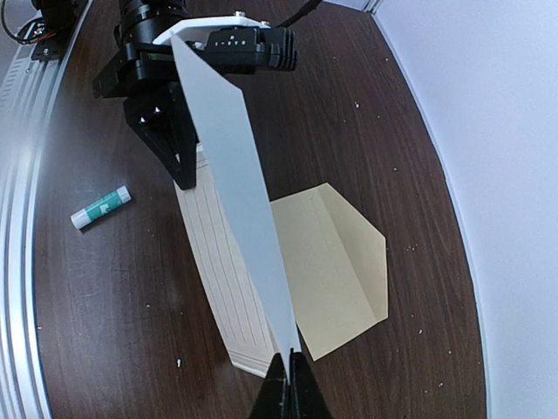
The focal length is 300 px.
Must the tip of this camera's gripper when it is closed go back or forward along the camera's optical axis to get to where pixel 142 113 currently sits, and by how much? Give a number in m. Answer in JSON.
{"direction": "forward", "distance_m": 0.104}

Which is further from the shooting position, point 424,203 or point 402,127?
point 402,127

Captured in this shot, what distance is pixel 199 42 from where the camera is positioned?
17.6 centimetres

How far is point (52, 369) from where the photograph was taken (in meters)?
0.244

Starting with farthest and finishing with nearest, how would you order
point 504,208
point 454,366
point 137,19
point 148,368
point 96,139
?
1. point 504,208
2. point 454,366
3. point 96,139
4. point 148,368
5. point 137,19

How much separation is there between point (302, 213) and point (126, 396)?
1.100ft

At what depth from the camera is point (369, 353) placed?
37.4cm

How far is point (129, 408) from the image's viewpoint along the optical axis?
26.1 cm

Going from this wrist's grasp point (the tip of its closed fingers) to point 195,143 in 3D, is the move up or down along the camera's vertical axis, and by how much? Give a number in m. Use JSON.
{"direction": "up", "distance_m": 0.100}

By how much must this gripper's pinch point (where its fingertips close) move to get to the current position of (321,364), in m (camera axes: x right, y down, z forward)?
(0.048, 0.151, 0.257)

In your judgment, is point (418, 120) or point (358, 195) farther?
point (418, 120)

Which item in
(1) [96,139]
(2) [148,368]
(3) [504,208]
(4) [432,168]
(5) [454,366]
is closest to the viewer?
(2) [148,368]

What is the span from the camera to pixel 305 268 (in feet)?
1.272

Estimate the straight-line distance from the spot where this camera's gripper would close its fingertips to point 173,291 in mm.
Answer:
274

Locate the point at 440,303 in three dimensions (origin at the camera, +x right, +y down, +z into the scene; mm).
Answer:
(268, 163, 438)

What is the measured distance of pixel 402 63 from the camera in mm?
640

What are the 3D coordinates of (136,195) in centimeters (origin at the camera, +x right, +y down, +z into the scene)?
(-18.9, -1.6, 35.0)

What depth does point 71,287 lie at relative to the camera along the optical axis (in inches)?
11.27

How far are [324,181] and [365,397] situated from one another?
0.327m

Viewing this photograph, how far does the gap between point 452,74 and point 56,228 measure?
0.758 metres

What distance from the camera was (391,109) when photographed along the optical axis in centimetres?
55.3

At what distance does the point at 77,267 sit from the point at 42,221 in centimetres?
8.3

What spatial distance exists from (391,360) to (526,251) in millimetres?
306

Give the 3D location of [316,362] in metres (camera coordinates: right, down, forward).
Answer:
(0.044, 0.202, 0.349)

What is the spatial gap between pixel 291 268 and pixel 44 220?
33.7 cm

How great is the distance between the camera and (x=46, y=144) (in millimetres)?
326

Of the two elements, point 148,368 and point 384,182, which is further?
point 384,182
